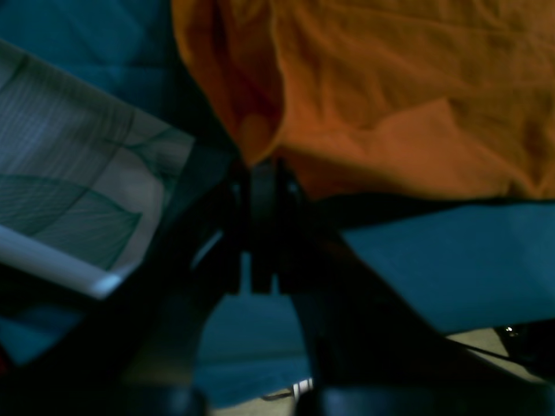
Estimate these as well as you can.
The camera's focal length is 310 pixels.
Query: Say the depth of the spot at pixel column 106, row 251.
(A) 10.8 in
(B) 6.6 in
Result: B
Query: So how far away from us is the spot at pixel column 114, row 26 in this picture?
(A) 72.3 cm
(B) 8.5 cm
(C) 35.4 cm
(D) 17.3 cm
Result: D
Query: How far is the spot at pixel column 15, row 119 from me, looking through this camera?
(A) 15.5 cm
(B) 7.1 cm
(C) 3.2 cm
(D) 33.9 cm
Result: A
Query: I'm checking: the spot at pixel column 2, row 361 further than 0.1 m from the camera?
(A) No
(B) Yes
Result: B
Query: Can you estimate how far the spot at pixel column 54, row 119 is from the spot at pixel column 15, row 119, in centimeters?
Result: 1.9 cm
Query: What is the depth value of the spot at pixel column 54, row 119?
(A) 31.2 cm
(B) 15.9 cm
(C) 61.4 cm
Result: B
